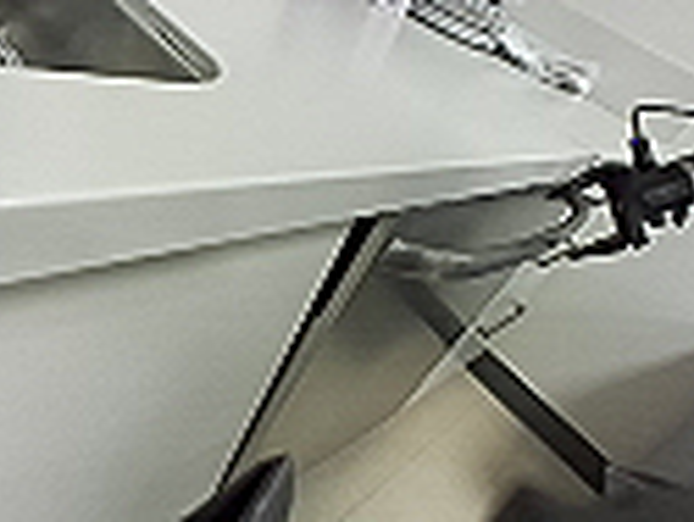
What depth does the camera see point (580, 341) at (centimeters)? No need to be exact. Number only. 140
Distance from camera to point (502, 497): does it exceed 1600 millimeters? no
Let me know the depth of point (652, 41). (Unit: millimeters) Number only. 1154
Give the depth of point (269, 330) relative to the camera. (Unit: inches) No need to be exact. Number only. 18
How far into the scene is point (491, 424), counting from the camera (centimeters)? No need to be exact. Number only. 151
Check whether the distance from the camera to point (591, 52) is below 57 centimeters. no
